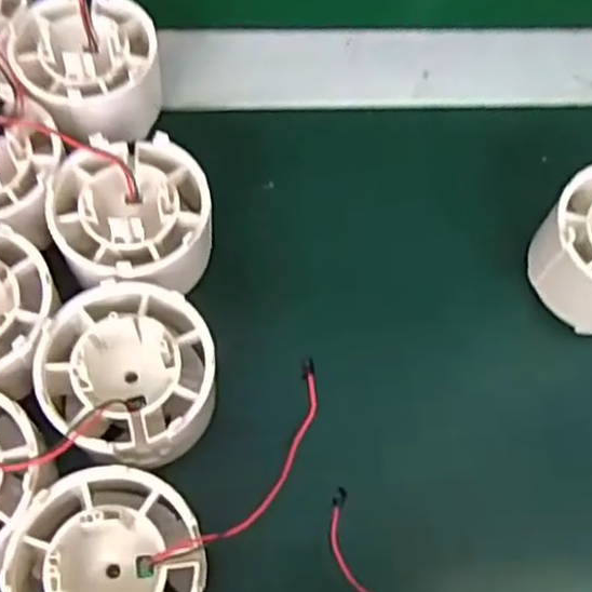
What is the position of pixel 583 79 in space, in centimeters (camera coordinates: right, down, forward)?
(12.1, -9.1, 32.1)

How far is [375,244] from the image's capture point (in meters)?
0.302

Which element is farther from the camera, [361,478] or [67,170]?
[361,478]

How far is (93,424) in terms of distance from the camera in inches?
8.52

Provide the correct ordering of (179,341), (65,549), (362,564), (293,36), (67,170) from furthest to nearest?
(293,36) > (362,564) > (67,170) > (179,341) > (65,549)

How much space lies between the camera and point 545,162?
0.302 metres

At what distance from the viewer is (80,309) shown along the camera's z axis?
0.731 feet

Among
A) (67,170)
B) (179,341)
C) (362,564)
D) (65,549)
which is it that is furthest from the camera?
(362,564)

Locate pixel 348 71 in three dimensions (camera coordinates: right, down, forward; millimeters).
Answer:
(22, -94, 315)

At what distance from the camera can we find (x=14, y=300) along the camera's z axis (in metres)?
0.224

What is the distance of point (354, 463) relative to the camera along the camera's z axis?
292mm

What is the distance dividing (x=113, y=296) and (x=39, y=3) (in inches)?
4.84

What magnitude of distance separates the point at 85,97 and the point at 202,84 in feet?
0.206

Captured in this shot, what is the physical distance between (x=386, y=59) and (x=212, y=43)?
74 mm

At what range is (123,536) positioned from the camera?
0.204m

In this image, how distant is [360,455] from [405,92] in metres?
0.150

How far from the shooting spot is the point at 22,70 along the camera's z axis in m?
0.255

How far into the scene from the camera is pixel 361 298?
30.1 cm

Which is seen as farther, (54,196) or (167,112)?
(167,112)

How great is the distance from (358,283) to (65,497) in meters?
0.147

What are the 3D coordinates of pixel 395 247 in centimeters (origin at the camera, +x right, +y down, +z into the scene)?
(4.0, -1.9, 30.2)

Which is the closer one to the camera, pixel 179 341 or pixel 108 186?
pixel 179 341

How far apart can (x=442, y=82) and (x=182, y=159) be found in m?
0.128
